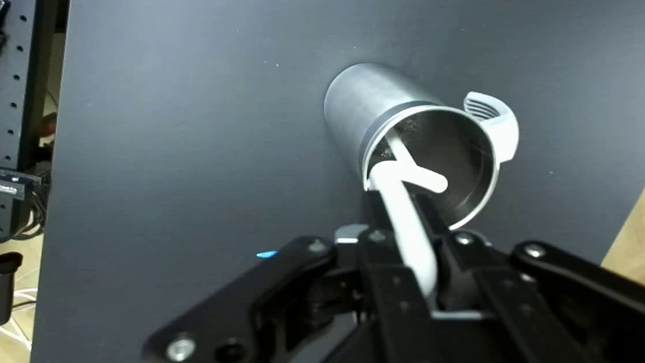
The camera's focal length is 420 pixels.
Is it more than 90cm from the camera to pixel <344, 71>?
no

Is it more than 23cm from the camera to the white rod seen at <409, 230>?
no

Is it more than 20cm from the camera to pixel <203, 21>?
yes

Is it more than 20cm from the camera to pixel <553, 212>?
yes

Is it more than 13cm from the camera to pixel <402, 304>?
no

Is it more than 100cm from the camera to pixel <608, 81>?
no

